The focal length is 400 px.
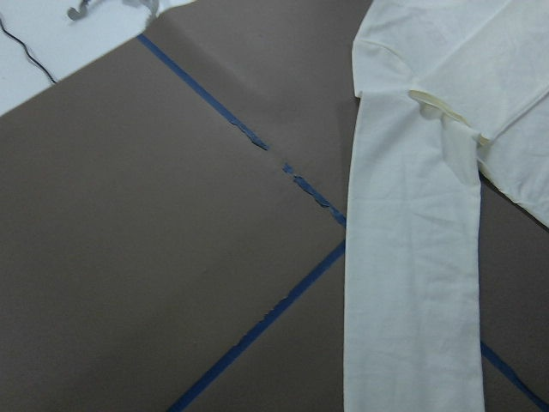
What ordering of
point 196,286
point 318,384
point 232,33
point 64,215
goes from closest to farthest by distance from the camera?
point 318,384, point 196,286, point 64,215, point 232,33

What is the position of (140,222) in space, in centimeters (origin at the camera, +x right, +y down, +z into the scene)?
(-14.3, 1.5, 42.4)

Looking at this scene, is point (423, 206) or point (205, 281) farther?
point (423, 206)

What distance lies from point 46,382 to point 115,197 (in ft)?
0.616

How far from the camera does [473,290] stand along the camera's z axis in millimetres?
400

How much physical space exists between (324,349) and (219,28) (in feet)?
1.416

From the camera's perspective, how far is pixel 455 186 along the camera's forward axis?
0.450 metres

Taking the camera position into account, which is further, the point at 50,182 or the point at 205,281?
the point at 50,182

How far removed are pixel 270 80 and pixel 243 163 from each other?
0.128 metres

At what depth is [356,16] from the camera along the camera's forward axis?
0.560 m

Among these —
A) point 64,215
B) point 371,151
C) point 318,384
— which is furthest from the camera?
point 371,151

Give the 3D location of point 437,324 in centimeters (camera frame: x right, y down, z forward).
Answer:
(15.7, 11.3, 38.5)

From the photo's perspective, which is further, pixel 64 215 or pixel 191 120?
pixel 191 120

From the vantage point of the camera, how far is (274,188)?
0.445 m

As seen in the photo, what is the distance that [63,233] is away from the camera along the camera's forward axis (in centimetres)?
41.7

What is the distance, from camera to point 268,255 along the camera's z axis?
0.412 m

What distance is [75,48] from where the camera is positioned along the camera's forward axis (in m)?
0.661

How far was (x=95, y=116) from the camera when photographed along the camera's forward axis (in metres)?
0.480

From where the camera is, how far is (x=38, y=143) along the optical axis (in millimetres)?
461

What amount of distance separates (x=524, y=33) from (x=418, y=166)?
0.280m

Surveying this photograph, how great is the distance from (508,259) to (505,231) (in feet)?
0.105

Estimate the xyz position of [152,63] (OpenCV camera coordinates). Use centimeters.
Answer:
(-15.9, -18.7, 51.6)

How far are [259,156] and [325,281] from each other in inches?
6.35
